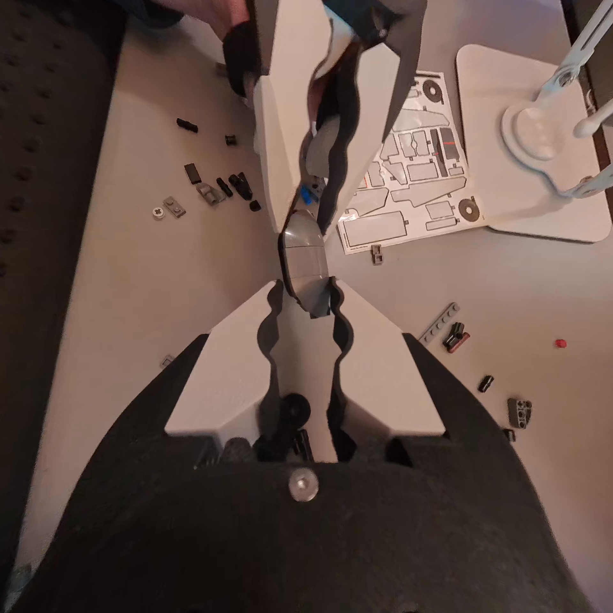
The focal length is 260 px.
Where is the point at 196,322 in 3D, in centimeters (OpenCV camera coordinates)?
(-8.0, 1.2, 18.7)

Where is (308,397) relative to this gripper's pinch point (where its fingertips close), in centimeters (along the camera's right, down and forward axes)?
(0.1, 8.3, 3.8)

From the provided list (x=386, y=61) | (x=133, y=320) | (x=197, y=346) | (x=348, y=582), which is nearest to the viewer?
(x=348, y=582)

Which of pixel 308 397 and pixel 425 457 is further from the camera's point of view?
pixel 308 397

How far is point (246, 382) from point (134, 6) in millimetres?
297

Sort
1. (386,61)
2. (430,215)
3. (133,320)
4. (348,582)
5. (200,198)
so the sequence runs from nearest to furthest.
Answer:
1. (348,582)
2. (386,61)
3. (133,320)
4. (200,198)
5. (430,215)

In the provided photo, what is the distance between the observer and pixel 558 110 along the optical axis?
292 mm

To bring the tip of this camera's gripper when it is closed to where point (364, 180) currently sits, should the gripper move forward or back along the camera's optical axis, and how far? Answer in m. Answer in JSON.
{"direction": "forward", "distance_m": 0.080}

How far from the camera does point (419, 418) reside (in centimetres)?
6.6

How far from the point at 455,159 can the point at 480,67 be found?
132 millimetres

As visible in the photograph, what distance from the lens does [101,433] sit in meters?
0.163

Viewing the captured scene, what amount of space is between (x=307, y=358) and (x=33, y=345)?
0.172 m

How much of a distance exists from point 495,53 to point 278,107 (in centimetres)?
35.5

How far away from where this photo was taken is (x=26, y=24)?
0.606ft

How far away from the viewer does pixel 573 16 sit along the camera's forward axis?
34.4 cm

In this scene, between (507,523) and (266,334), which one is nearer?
(507,523)

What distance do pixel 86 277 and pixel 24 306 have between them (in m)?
0.036

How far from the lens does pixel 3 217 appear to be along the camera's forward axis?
15.9 centimetres

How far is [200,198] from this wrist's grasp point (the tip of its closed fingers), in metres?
0.124

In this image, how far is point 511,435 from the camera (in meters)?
0.202

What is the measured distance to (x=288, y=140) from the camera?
118mm

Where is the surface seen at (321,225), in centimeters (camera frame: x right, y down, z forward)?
(0.9, -4.7, 14.9)

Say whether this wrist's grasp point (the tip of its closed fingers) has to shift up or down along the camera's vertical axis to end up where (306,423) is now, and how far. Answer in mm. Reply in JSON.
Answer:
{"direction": "down", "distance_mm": 100}

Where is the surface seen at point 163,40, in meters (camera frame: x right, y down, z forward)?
(-0.126, -0.234, 0.226)

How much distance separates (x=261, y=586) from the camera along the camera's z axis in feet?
0.125

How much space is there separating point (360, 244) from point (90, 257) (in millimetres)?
205

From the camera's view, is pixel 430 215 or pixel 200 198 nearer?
pixel 200 198
